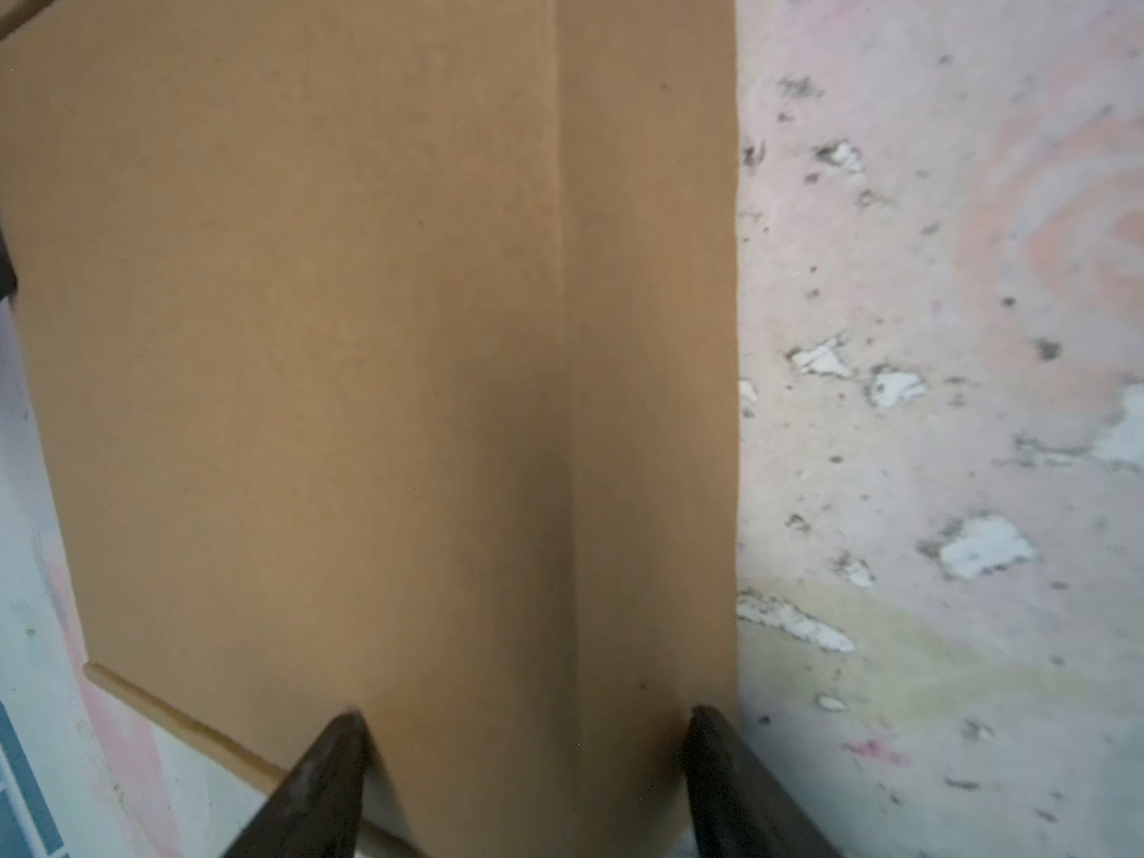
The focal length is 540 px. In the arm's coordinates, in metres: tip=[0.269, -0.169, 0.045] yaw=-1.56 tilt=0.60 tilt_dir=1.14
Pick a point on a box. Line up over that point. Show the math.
Box: at (358, 137)
Spot straight below the gripper: (516, 735)
Error right in the image ~ -0.020 m
Error up in the image ~ 0.090 m
Image right, in the arm's axes = (cos(yaw), sin(yaw)) = (cos(-1.56), sin(-1.56)) = (0.011, -1.000)
Image up, in the arm's axes = (-sin(yaw), cos(yaw)) = (1.000, 0.011)
Move = error right * image right + error up * image up = -0.020 * (0.011, -1.000) + 0.090 * (1.000, 0.011) = (0.090, 0.021) m
New position = tip + move = (0.269, -0.169) + (0.090, 0.021) = (0.359, -0.148) m
Distance to move = sqrt(0.090**2 + 0.021**2) = 0.092 m
Lined up before the move (within 0.02 m)? 0.092 >= 0.02, so no
